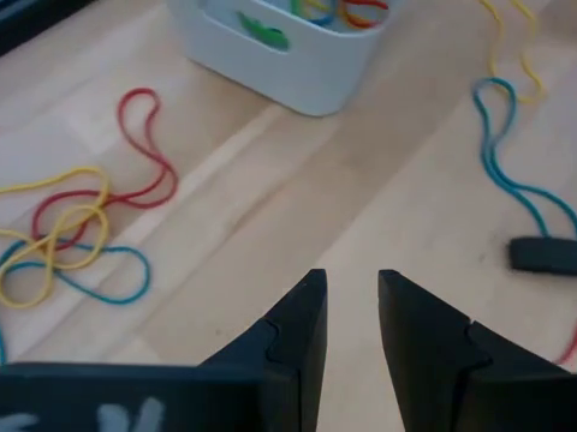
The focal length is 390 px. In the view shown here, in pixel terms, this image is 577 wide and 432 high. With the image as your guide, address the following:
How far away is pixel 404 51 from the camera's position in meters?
0.291

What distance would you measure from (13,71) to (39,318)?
0.532 feet

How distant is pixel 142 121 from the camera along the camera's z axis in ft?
0.823

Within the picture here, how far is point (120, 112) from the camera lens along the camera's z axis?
252 mm

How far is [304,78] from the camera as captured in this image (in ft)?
0.748

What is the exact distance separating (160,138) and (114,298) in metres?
0.101

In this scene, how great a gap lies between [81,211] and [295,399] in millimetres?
212

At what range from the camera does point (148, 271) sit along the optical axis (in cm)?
21.7

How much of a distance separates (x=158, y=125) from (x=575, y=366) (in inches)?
11.50

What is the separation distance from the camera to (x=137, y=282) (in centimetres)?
21.5

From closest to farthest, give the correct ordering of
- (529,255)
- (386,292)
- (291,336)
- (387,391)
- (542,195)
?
(291,336) < (386,292) < (387,391) < (529,255) < (542,195)

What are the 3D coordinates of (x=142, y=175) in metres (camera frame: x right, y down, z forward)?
(-0.088, -0.024, 0.238)

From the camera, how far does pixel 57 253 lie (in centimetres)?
21.7

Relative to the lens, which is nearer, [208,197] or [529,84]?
[208,197]

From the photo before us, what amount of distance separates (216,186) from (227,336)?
0.089 meters

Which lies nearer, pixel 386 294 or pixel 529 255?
pixel 386 294

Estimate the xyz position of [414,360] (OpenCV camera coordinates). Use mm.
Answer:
(25, 29, 75)

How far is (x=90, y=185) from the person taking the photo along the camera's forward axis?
0.233 m

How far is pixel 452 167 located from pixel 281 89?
0.125 m

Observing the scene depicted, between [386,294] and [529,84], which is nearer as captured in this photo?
[386,294]

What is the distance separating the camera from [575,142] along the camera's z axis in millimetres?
276

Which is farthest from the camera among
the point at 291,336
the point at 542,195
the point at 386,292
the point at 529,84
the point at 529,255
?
the point at 529,84

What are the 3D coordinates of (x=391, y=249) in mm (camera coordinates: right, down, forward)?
(63, 20, 234)
